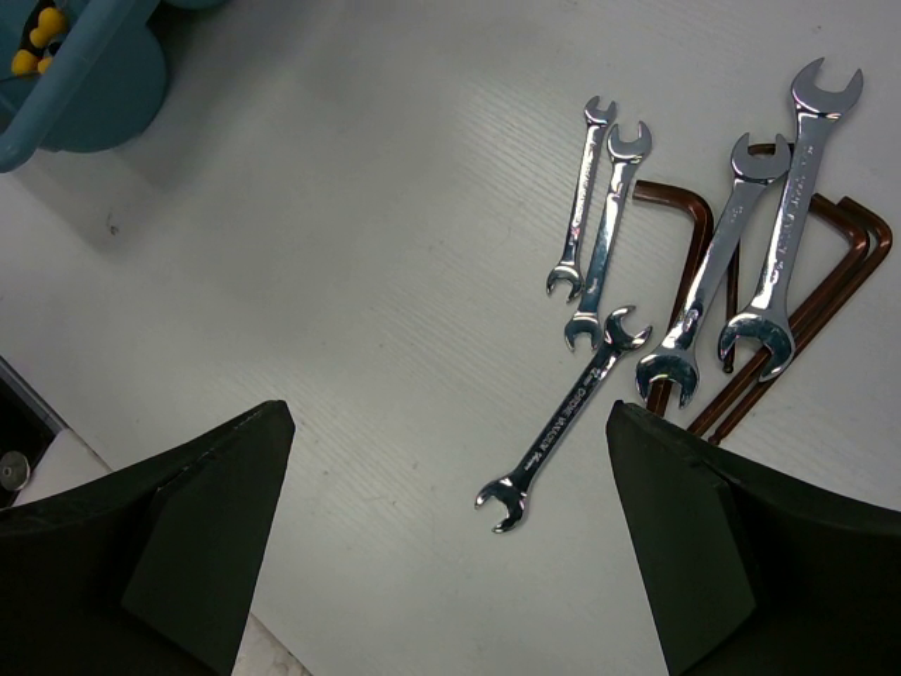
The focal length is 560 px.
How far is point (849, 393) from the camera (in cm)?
28.0
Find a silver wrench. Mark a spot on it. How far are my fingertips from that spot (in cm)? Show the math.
Where the fingertips would meet: pixel (445, 413), depth ≈ 14.9 cm
Silver wrench: pixel (511, 489), depth ≈ 31.8 cm
Forward = object depth − fingertip depth = 31.8 − 14.9 = 16.9 cm
Right of the fingertips ≈ 3.8 cm
Down from the fingertips ≈ 6.7 cm
Distance = √(forward² + right² + down²) = √(16.9² + 3.8² + 6.7²) = 18.6 cm
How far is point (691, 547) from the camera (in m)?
0.096
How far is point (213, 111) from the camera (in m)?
0.393
